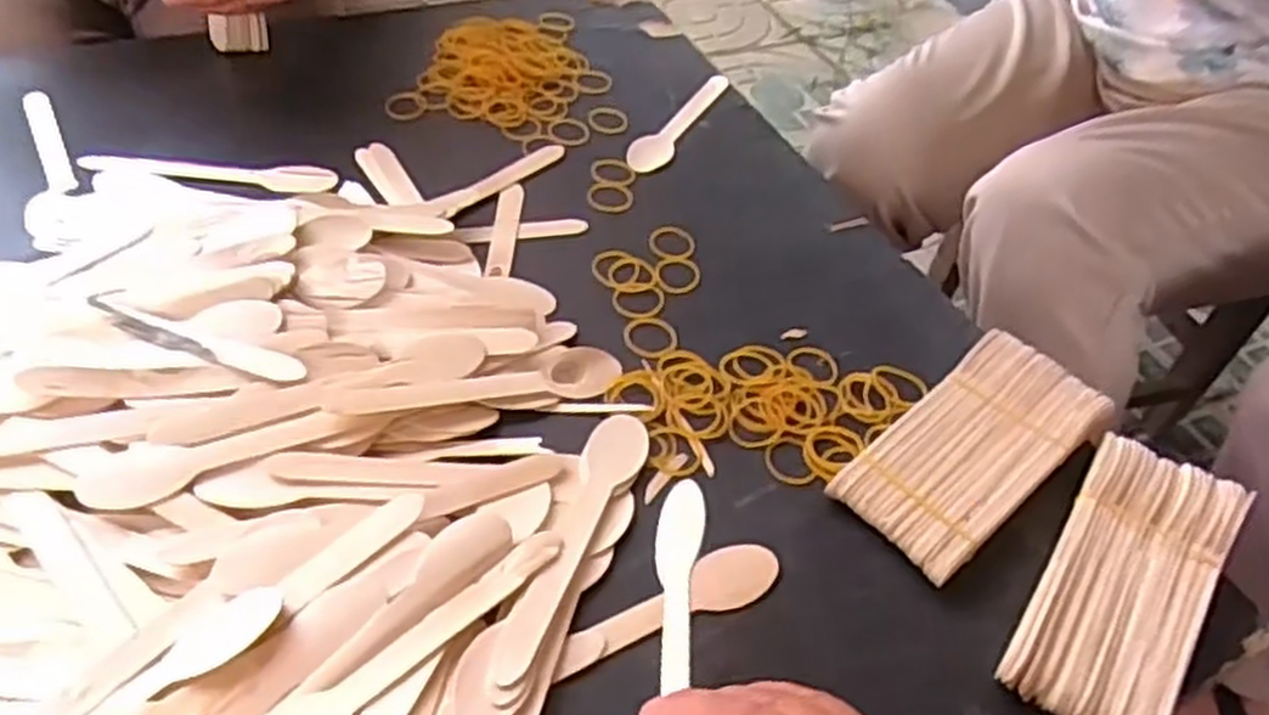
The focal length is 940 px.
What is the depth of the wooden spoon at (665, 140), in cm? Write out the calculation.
Edges: (628, 167), (729, 83)
Physical span across the view ≈ 9.5 cm
Span in the image = √((729 - 628)² + (167 - 83)²) = 131 px
Distance = focal length · physical span / span in the image = 940 · 9.5 / 131 = 68.2 cm
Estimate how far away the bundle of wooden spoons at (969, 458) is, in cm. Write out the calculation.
Edges: (884, 537), (1062, 367)
Physical span across the view ≈ 12.4 cm
Span in the image = √((1062 - 884)² + (537 - 367)²) = 246 px
Distance = focal length · physical span / span in the image = 940 · 12.4 / 246 = 47.4 cm
